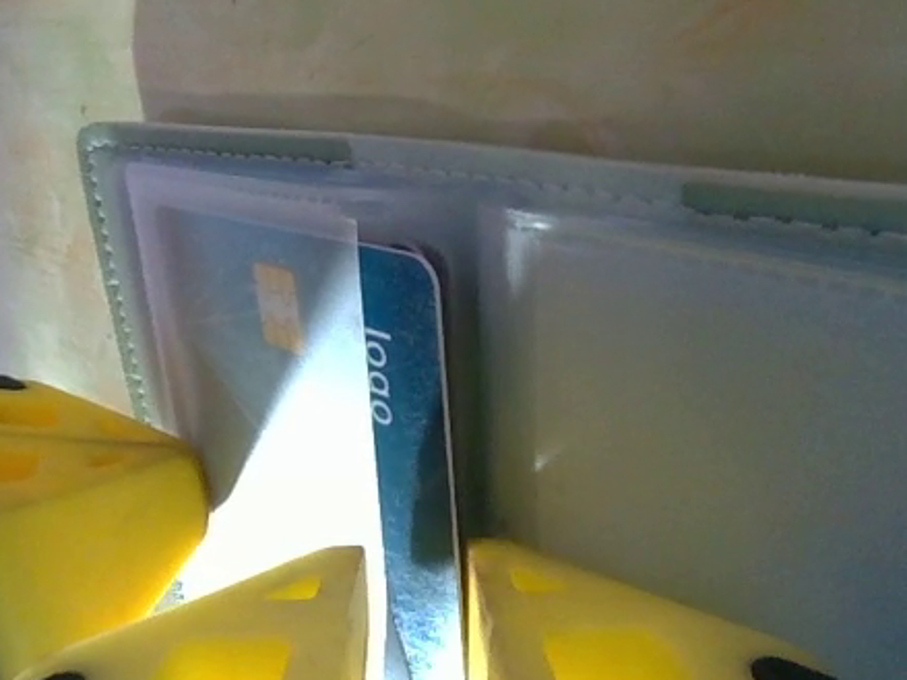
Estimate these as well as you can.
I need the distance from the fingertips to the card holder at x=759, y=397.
4.5 centimeters.
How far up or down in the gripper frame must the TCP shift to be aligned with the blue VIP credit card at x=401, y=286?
3.4 centimeters up.
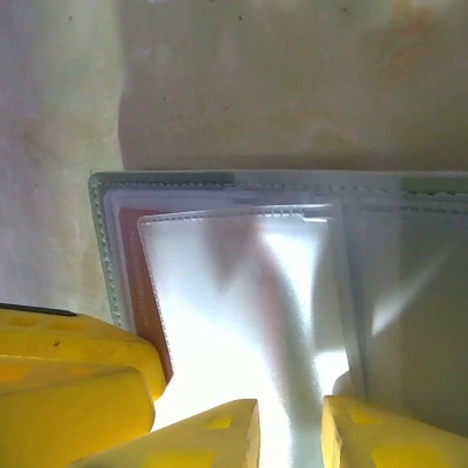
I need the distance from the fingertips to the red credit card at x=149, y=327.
5.3 centimeters.
